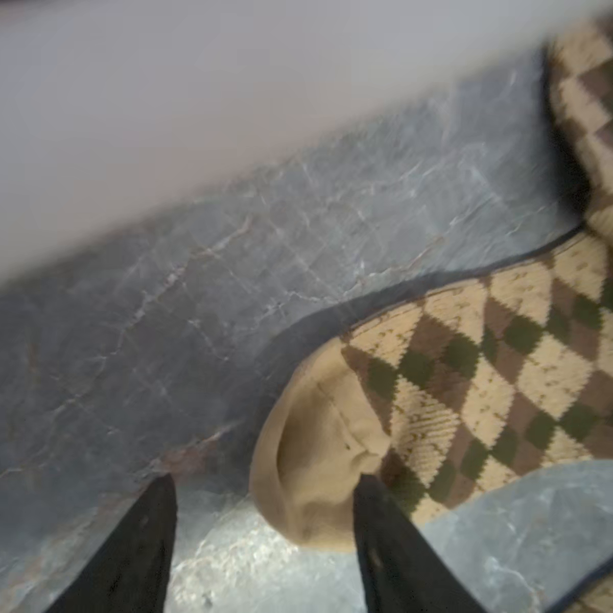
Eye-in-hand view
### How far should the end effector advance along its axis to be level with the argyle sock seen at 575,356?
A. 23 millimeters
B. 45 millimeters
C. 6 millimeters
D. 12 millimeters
B. 45 millimeters

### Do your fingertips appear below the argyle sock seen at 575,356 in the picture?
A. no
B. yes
B. yes

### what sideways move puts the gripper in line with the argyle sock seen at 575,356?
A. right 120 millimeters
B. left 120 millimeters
A. right 120 millimeters

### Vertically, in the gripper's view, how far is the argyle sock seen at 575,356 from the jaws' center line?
Up 12 millimeters.

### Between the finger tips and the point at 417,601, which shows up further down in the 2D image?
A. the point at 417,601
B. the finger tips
A. the point at 417,601

